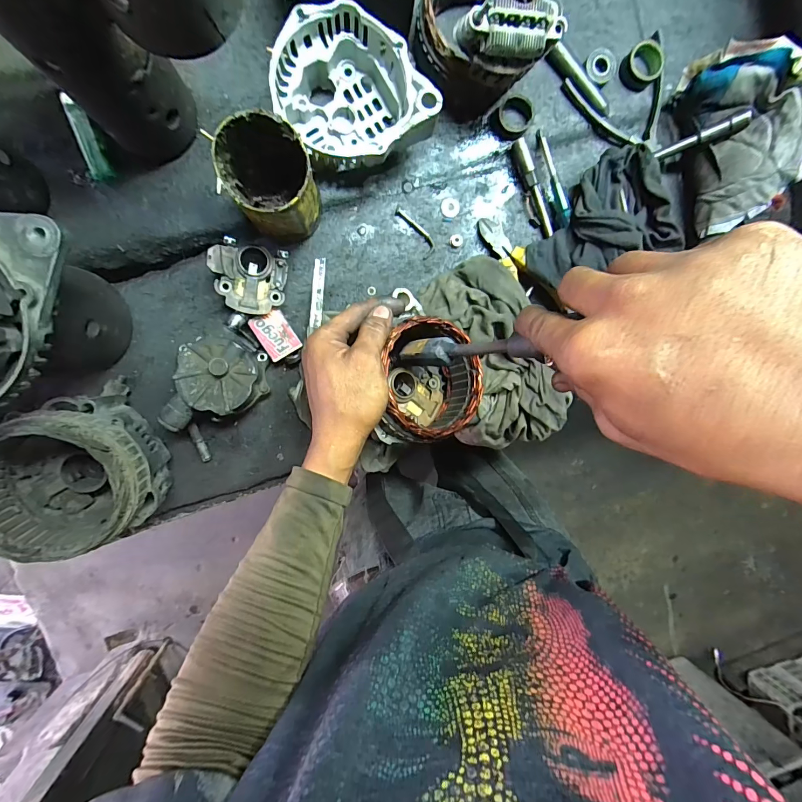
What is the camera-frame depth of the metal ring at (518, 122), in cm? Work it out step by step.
Opposite edges: (515, 95), (515, 139)
Physical size across the view ≈ 4.9 cm
Apparent size = 139 − 95 = 44 px
Focal length ≈ 370 px
Distance from the camera = focal length × physical size / apparent size = 370 × 4.9 / 44 = 41.2 cm
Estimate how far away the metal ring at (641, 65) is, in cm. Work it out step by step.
Opposite edges: (623, 85), (662, 46)
Physical size across the view ≈ 6.0 cm
Apparent size = √((662 − 623)² + (85 − 46)²) = 55 px
Distance from the camera = focal length × physical size / apparent size = 370 × 6.0 / 55 = 40.4 cm
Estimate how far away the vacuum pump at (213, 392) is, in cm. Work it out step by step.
Opposite edges: (246, 341), (167, 431)
Physical size across the view ≈ 13.0 cm
Apparent size = √((246 − 167)² + (431 − 341)²) = 120 px
Distance from the camera = focal length × physical size / apparent size = 370 × 13.0 / 120 = 40.1 cm
